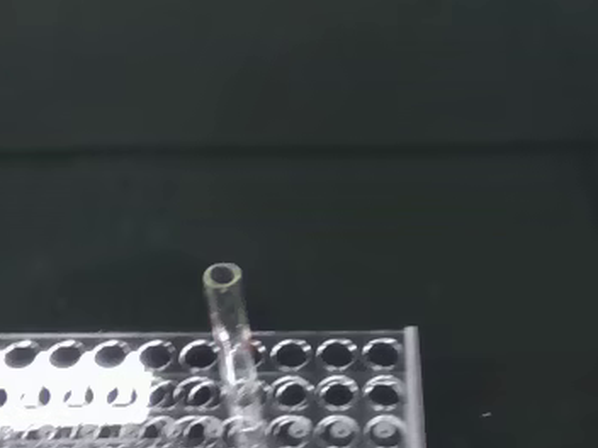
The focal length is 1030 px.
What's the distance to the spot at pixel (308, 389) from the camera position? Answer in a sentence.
Relative to the camera, the spot at pixel (308, 389) sits at a depth of 0.558 m.
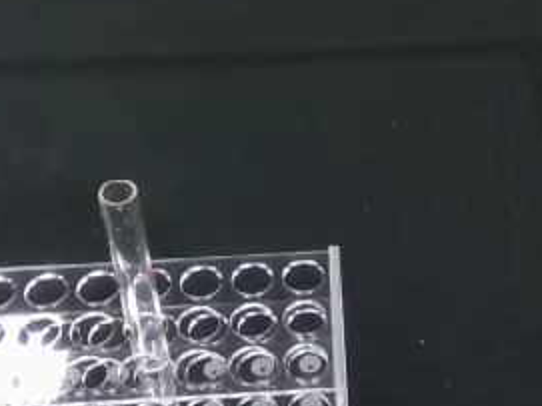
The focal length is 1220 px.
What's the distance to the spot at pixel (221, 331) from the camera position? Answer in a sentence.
Relative to the camera, the spot at pixel (221, 331) sits at a depth of 0.602 m.
